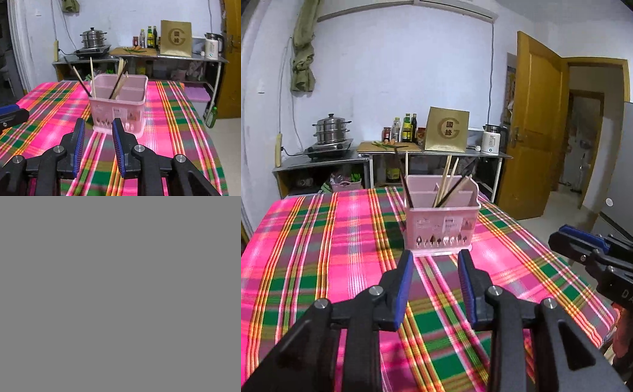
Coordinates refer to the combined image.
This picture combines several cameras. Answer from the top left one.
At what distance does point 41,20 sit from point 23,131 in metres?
1.222

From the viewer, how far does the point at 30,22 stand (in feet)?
3.087

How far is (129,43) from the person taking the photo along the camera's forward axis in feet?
5.131

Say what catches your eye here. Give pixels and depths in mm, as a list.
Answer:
- pink plaid tablecloth (176, 117): 425 mm
- pink utensil holder (117, 110): 337 mm

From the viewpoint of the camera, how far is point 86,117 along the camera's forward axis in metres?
0.448

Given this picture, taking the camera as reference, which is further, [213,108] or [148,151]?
[213,108]

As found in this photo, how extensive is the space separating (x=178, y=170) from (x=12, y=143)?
0.449 meters

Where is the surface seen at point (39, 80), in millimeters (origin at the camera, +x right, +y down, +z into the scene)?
(-809, -171, 1202)

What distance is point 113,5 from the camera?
137.3 cm

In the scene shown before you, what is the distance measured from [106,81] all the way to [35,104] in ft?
1.188

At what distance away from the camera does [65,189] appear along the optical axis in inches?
8.72

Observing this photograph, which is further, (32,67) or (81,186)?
(32,67)

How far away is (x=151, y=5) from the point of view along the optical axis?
4.261ft

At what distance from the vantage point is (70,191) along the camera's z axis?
0.219m

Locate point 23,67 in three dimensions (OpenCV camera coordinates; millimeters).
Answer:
(-931, -290, 1069)

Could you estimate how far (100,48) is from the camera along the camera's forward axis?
130.7 cm

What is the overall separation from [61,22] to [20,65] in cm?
70.7

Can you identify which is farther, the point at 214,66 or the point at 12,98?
the point at 12,98
